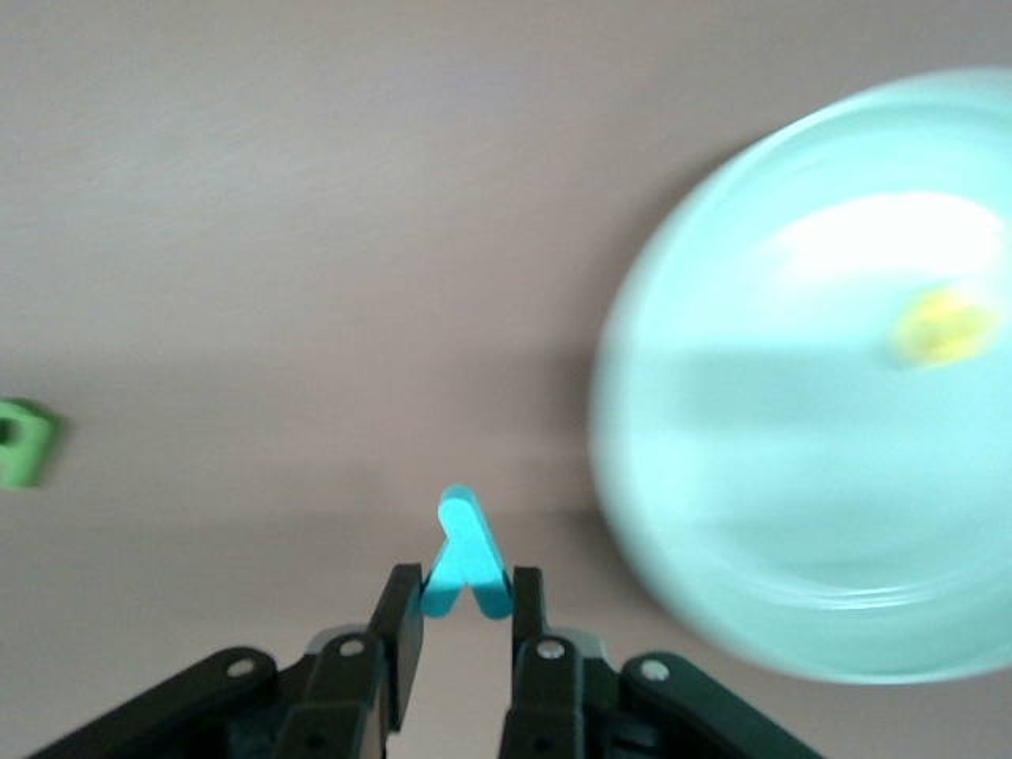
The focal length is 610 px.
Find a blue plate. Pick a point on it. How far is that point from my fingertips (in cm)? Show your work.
Where the fingertips would meet: at (469, 604), depth ≈ 16.4 cm
Blue plate: at (802, 404), depth ≈ 21.8 cm
Forward = object depth − fingertip depth = 21.8 − 16.4 = 5.4 cm
Right of the fingertips ≈ 11.5 cm
Down from the fingertips ≈ -5.2 cm
Straight-line distance = √(forward² + right² + down²) = √(5.4² + 11.5² + (-5.2)²) = 13.7 cm
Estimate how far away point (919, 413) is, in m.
0.218
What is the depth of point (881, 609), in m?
0.227
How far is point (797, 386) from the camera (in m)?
0.217
